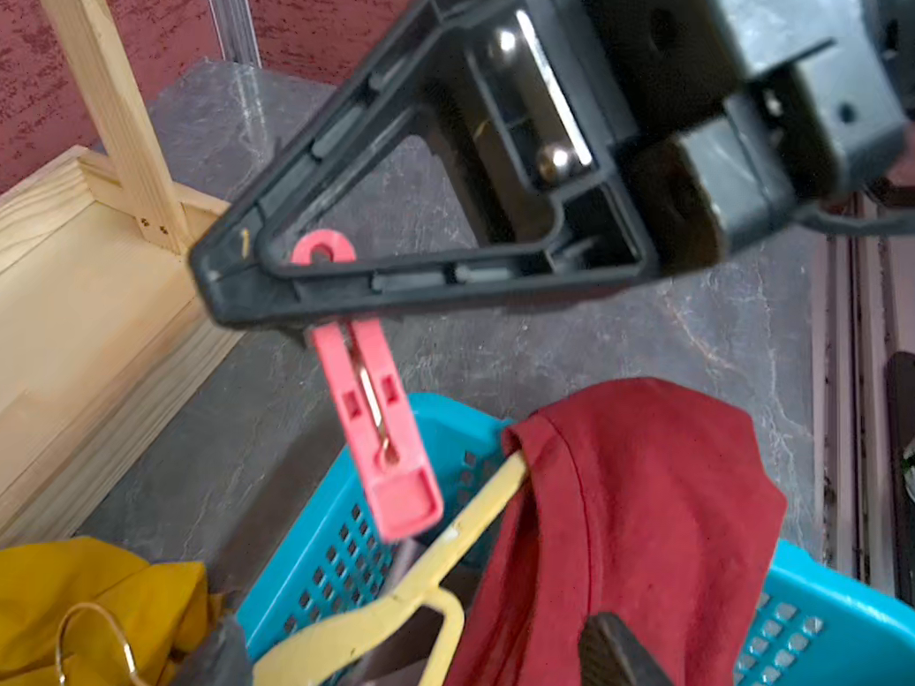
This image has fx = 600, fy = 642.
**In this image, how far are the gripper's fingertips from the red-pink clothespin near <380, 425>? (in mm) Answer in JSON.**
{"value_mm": 34}

